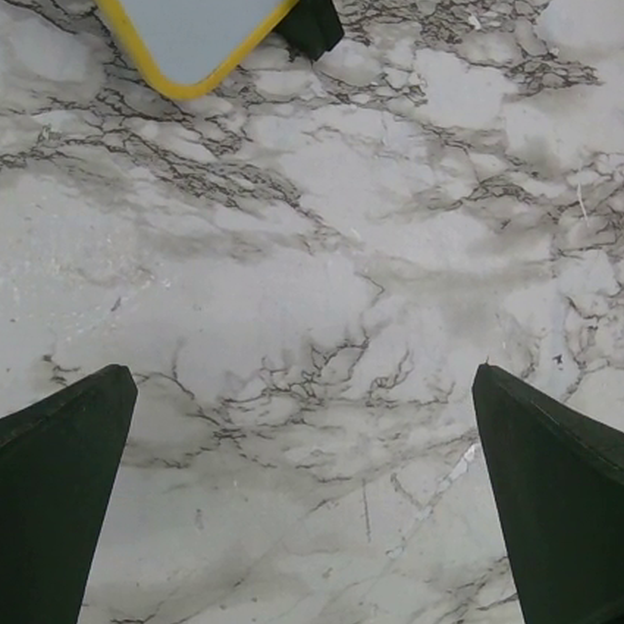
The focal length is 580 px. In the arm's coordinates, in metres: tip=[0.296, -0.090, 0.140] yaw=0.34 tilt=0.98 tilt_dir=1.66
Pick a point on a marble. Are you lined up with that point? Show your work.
Marble: at (532, 173)
Going straight down, the gripper lands at: (220, 361)
Gap right in the image ≈ 0.175 m
Gap up in the image ≈ 0.105 m
Image right, in the arm's axes = (cos(yaw), sin(yaw)) = (cos(0.34), sin(0.34)) = (0.943, 0.333)
Image up, in the arm's axes = (-sin(yaw), cos(yaw)) = (-0.333, 0.943)
Move = gap right × image right + gap up × image up = 0.175 × (0.943, 0.333) + 0.105 × (-0.333, 0.943) = (0.130, 0.157) m
Target = tip + move = (0.296, -0.090) + (0.130, 0.157) = (0.426, 0.067) m
Length of the move = √(0.130² + 0.157²) = 0.204 m
Lined up (within 0.02 m)? 0.204 ≥ 0.02, so no
